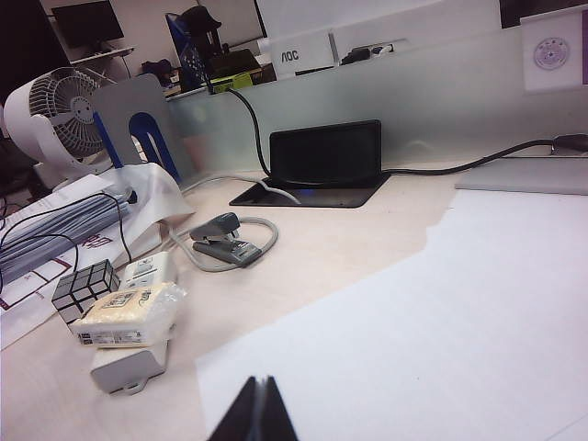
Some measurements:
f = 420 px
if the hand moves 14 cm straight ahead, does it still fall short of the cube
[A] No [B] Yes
[B] Yes
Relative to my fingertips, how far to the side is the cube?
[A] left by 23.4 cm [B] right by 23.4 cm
[A] left by 23.4 cm
